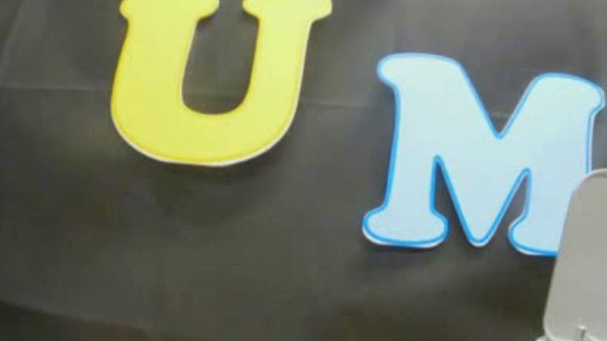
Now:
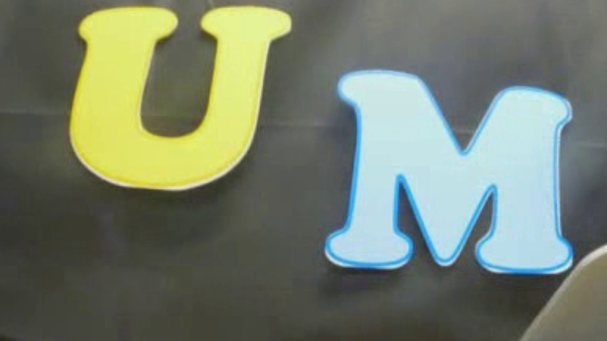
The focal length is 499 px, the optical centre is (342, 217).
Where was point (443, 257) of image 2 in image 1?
[477, 237]
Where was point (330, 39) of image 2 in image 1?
[370, 22]
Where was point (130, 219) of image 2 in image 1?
[169, 195]
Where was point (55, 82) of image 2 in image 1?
[96, 59]
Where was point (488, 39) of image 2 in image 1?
[525, 26]
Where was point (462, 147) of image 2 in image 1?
[498, 131]
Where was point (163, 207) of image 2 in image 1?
[202, 183]
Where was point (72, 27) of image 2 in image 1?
[113, 6]
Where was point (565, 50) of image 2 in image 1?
[599, 39]
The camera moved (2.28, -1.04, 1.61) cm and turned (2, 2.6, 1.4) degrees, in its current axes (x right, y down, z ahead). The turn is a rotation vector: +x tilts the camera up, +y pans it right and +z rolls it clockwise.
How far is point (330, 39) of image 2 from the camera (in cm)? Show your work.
Match in image 1: (370, 22)
Lens distortion: too large to triangulate
Estimated depth ≈ 77.8 cm
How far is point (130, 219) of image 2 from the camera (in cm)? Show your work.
Match in image 1: (169, 195)
Lens distortion: too large to triangulate
Estimated depth ≈ 72.4 cm
